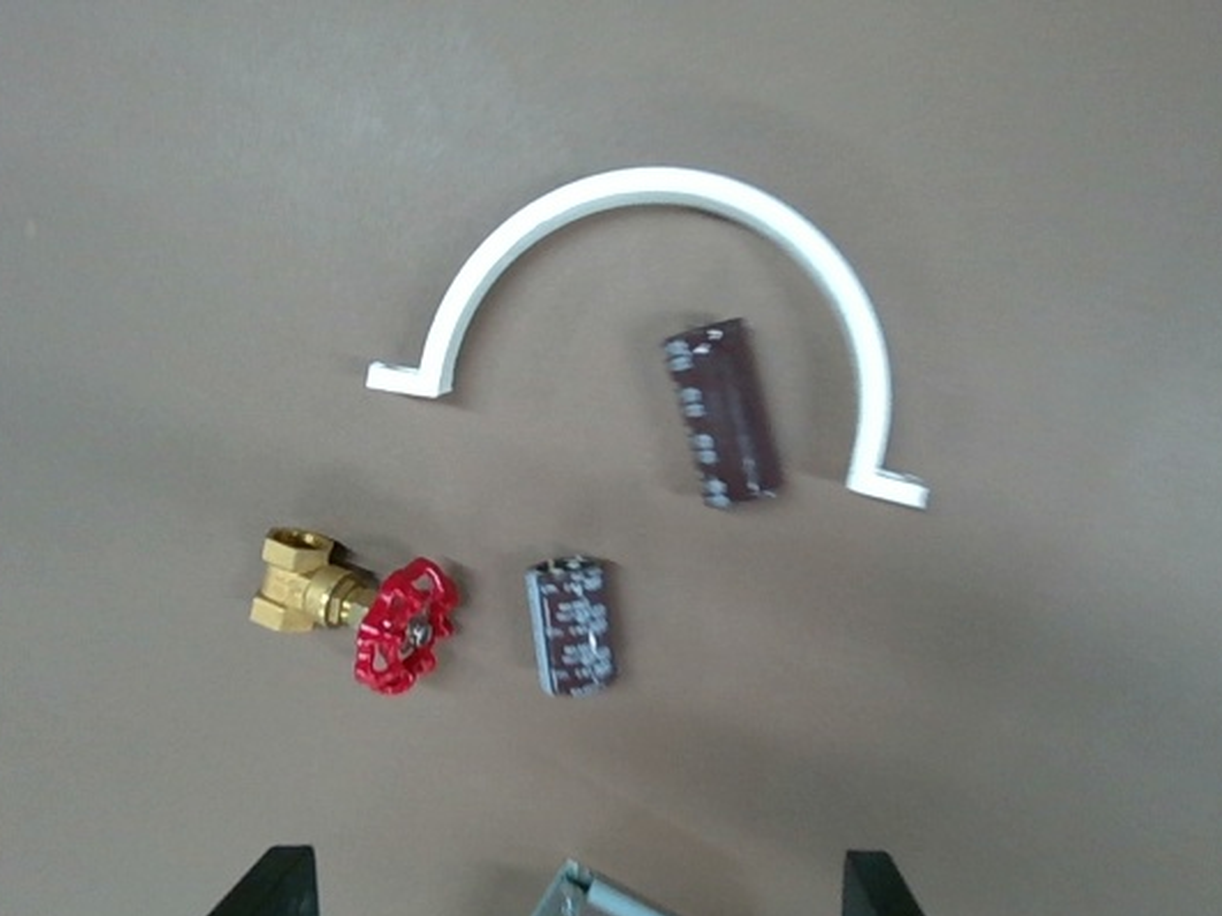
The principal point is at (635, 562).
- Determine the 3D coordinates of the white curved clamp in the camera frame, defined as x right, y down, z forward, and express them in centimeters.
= [2.1, -12.2, 29.2]
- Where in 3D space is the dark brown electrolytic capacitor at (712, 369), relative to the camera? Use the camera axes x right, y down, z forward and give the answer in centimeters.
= [2.6, -6.5, 30.0]
